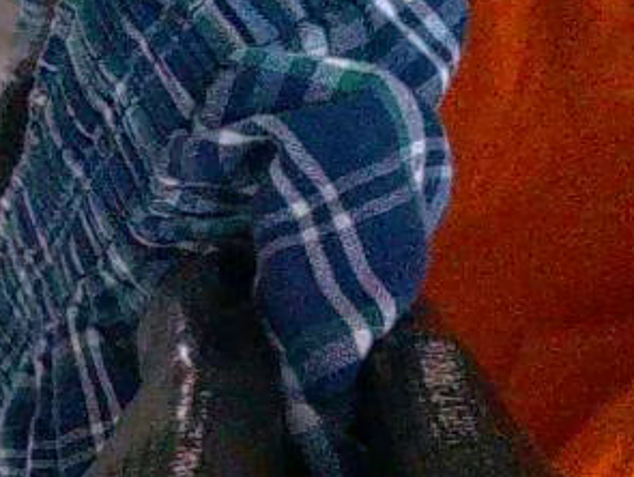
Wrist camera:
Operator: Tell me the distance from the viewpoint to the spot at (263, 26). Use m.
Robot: Close to 0.092 meters.
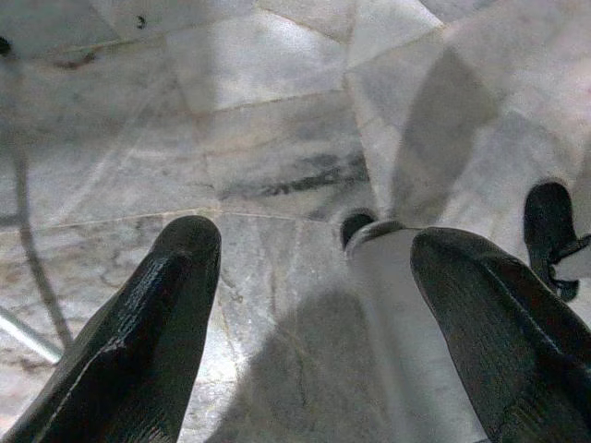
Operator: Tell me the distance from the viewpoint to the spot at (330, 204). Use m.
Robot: Close to 0.639 meters.
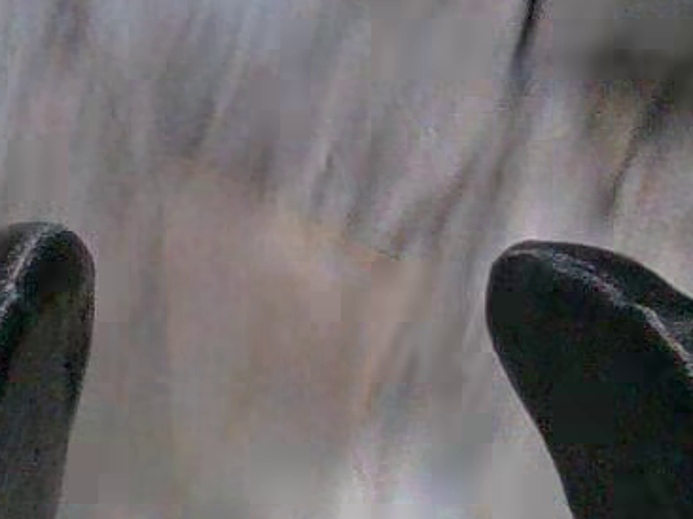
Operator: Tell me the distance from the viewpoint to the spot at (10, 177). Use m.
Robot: Close to 0.884 meters.
